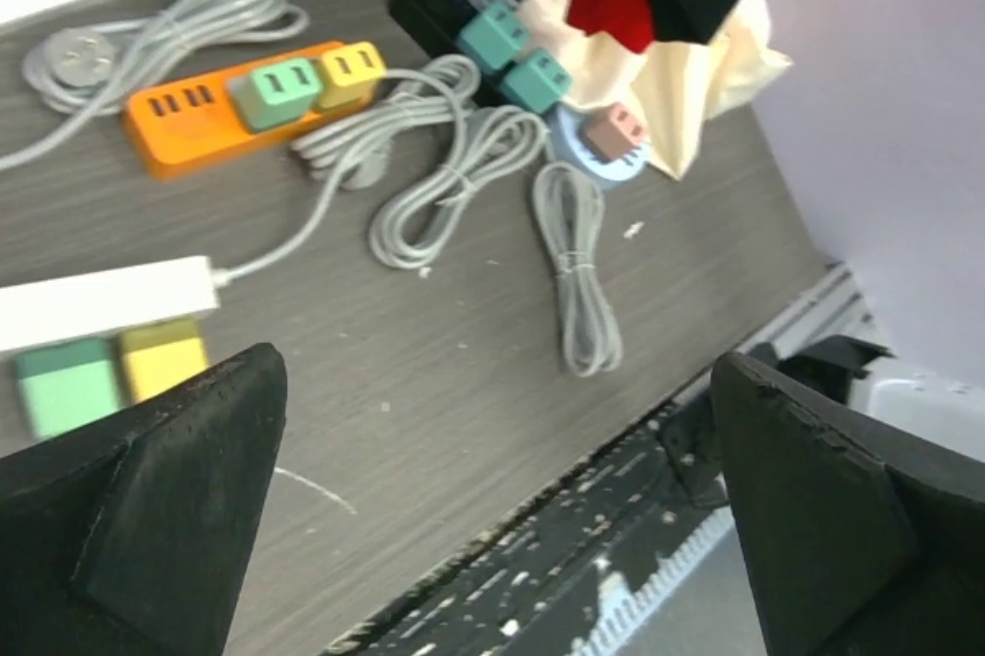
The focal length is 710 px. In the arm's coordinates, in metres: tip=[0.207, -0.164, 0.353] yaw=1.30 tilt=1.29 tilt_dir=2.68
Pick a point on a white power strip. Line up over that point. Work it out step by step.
White power strip: at (25, 317)
Going straight down, the gripper lands at: (184, 466)
Error right in the picture ≈ -0.093 m
Error up in the picture ≈ 0.063 m
Picture right, in the arm's axes = (cos(yaw), sin(yaw)) = (cos(1.30), sin(1.30)) = (0.267, 0.964)
Picture up, in the arm's axes = (-sin(yaw), cos(yaw)) = (-0.964, 0.267)
Move = error right × picture right + error up × picture up = -0.093 × (0.267, 0.964) + 0.063 × (-0.964, 0.267) = (-0.086, -0.073) m
Target = tip + move = (0.207, -0.164) + (-0.086, -0.073) = (0.121, -0.237) m
Length of the move = √((-0.086)² + (-0.073)²) = 0.113 m
Lined up before moving (within 0.02 m)? 0.113 ≥ 0.02, so no
